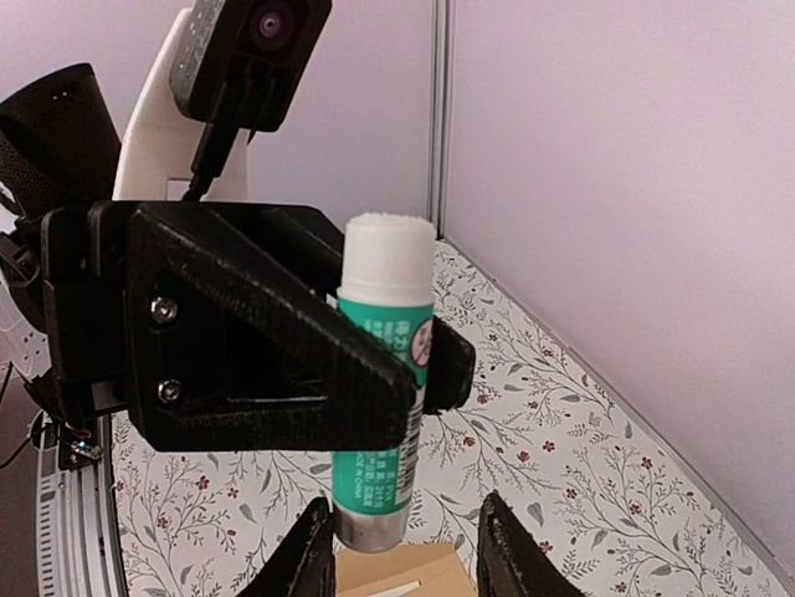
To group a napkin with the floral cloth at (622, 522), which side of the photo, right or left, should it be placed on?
right
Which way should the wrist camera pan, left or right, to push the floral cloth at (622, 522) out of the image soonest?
left
